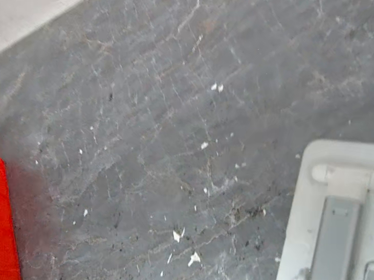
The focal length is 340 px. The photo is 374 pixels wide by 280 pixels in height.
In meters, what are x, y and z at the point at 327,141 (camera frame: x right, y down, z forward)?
(0.095, 0.002, 0.232)

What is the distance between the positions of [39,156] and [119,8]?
0.197 m

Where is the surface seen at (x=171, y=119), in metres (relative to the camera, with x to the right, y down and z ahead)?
(-0.015, -0.016, 0.329)

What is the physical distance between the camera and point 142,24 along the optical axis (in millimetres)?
408

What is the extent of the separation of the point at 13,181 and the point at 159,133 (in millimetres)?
214

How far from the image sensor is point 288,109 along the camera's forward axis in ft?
0.891

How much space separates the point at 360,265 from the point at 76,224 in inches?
10.21

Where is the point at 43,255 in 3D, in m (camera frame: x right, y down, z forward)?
(-0.148, 0.113, 0.347)

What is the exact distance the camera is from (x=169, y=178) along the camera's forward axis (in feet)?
0.997

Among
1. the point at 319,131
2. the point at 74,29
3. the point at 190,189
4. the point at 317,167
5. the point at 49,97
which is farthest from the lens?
the point at 74,29

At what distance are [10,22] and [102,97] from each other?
0.940ft

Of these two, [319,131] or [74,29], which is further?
[74,29]

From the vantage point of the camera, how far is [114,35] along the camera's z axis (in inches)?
16.90

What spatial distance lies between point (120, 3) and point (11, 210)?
269mm

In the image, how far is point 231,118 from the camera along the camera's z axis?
0.967ft

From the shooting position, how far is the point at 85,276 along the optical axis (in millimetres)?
309

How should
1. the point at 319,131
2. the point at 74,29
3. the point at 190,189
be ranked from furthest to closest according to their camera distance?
1. the point at 74,29
2. the point at 190,189
3. the point at 319,131

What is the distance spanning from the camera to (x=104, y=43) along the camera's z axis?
432 mm

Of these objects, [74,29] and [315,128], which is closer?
[315,128]

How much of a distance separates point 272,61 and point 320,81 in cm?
4.6

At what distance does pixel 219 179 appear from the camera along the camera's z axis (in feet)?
0.913

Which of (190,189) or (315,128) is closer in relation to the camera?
(315,128)

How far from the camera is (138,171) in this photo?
1.069 feet
